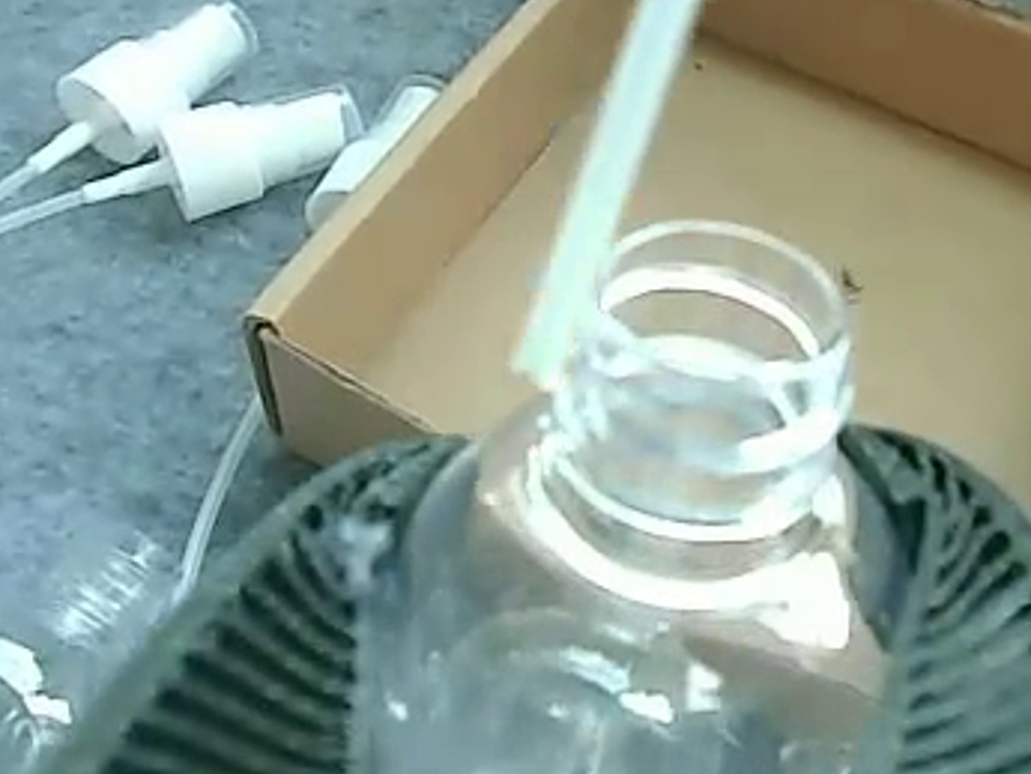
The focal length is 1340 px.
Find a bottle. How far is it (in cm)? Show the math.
Location: (641, 581)
Opposite edges: (395, 567), (895, 567)
Size in pixels = 895 - 395 = 500 px
Actual size ≈ 3.8 cm
Distance = focal length * actual size / size in pixels = 1340 * 3.8 / 500 = 10.2 cm
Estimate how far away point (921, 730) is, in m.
0.086
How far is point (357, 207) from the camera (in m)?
0.245
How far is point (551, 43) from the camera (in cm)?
29.2
